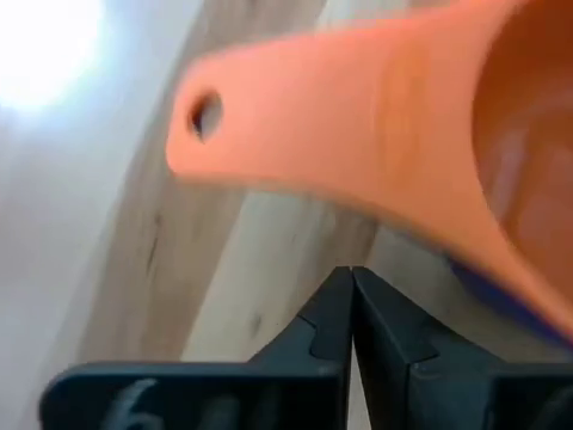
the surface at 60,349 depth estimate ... 5 in
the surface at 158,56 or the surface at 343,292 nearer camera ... The surface at 343,292
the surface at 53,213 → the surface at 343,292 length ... 4 in
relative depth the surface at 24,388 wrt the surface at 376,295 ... 2 in
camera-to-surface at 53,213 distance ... 6 in
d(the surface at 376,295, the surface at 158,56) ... 5 in
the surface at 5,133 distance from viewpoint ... 6 in
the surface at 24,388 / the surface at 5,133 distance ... 4 in
